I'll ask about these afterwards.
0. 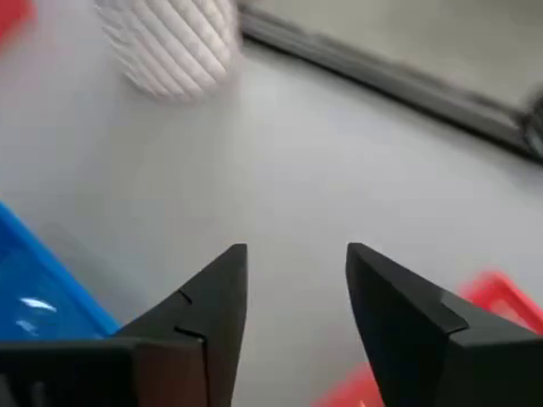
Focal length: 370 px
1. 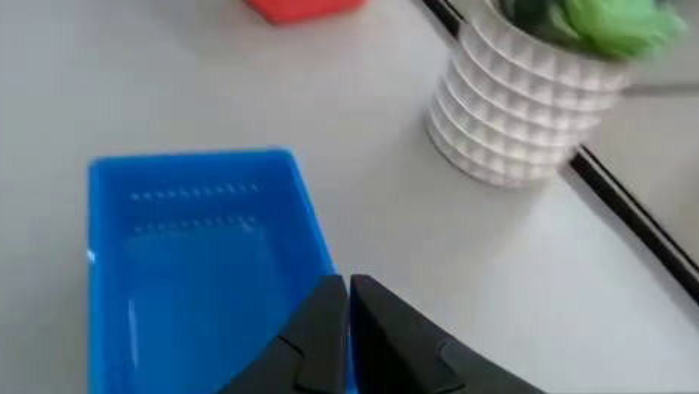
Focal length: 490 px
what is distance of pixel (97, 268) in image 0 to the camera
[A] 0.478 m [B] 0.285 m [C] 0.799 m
[B]

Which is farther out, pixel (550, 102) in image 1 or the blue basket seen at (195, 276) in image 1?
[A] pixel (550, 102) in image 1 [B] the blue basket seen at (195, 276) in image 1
[A]

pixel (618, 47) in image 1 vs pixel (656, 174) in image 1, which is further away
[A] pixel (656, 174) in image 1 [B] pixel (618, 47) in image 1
[A]

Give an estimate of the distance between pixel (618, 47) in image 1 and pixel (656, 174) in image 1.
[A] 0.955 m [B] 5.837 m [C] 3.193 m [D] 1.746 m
[D]

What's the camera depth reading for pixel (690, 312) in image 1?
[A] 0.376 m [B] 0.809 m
[A]

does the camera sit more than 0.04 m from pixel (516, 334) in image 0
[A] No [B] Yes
[B]

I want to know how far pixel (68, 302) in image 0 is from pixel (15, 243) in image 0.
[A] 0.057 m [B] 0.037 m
[A]

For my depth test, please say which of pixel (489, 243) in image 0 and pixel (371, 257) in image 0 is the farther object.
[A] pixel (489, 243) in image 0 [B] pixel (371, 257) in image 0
[A]

